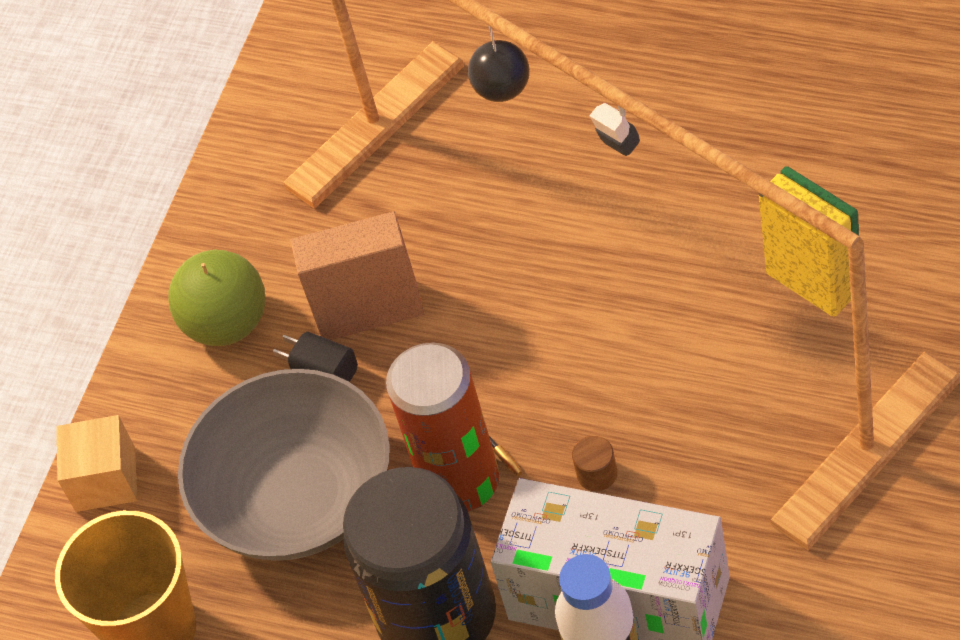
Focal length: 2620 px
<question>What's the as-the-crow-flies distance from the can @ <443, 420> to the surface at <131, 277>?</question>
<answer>1.20 metres.</answer>
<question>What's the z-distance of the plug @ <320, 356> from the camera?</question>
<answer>1.78 metres.</answer>
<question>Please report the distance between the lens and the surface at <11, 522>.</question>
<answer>2.62 metres.</answer>
